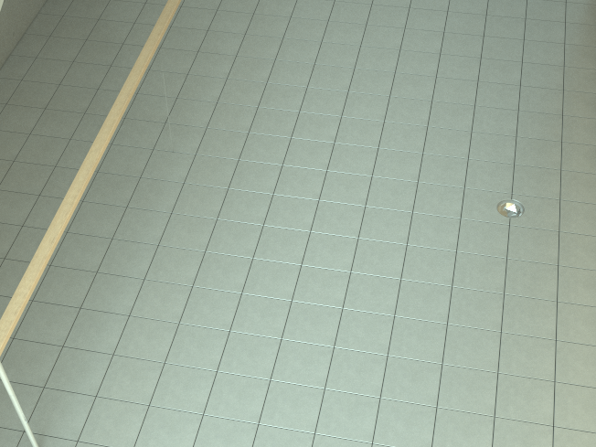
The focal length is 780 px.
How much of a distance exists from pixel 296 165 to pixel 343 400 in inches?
83.4

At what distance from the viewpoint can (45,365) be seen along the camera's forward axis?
4554 mm

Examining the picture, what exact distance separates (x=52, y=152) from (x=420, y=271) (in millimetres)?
2862

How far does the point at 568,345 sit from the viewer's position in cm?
476

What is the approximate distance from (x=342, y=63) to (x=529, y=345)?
313 centimetres

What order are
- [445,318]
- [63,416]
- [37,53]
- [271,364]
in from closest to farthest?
[63,416]
[271,364]
[445,318]
[37,53]

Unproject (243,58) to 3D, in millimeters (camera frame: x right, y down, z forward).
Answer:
(-454, -1261, 7025)

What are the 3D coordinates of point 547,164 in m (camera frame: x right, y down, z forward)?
(1.76, -0.37, 6.04)

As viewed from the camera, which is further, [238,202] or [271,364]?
[238,202]

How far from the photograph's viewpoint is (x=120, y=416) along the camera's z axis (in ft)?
14.0

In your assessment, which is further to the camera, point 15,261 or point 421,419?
point 15,261

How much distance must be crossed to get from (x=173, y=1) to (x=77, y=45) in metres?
1.65

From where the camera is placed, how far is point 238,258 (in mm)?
5278

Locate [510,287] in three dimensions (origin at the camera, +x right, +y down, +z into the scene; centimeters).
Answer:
(134, 40, 512)

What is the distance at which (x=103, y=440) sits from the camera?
415cm

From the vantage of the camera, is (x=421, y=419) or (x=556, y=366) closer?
(x=421, y=419)

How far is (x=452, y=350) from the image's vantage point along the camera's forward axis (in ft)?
15.4

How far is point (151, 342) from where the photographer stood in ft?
15.4

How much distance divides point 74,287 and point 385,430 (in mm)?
2209

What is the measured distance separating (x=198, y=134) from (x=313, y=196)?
3.58ft

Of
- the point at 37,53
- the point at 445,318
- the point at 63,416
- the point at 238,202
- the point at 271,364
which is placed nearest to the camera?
the point at 63,416

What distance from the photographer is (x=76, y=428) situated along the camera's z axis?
4207mm

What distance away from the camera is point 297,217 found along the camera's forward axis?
559cm
